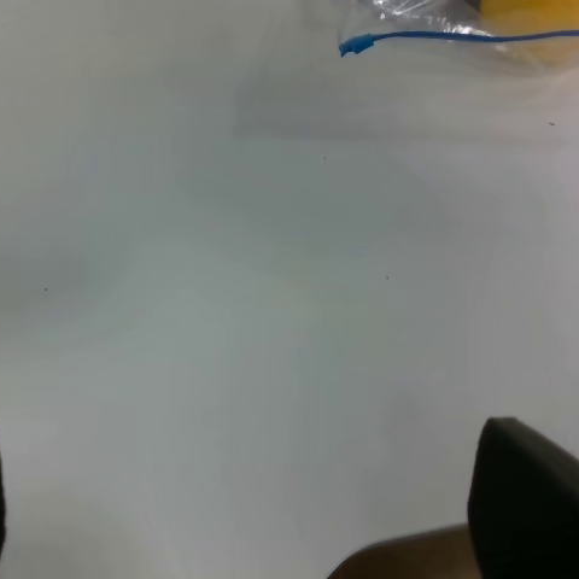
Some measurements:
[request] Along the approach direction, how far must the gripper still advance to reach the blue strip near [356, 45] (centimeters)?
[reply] 39.3 centimeters
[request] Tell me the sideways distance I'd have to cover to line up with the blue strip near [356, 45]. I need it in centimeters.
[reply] 8.6 centimeters right
